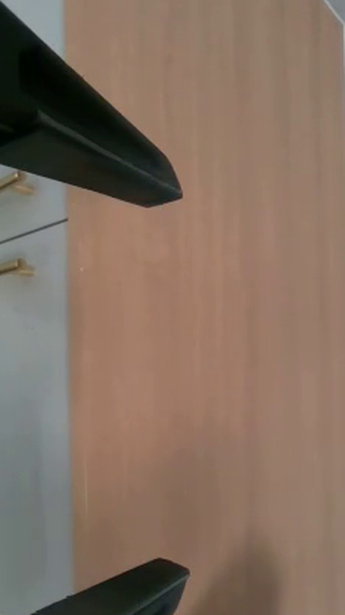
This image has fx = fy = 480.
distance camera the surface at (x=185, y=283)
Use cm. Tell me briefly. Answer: 50.5 cm.
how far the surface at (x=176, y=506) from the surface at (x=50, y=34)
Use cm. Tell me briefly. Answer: About 45.0 cm, straight-line.
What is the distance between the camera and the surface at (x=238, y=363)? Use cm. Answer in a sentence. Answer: I'd say 56.8 cm.
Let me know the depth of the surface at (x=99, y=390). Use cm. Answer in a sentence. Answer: It's 40.8 cm away.
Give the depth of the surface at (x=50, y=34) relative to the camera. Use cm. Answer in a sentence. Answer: It's 42.9 cm away.
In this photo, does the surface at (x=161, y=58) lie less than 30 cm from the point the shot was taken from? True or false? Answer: False.
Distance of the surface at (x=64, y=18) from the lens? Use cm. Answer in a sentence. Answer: It's about 41.8 cm away.
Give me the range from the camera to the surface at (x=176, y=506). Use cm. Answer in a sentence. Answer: I'd say 46.8 cm.
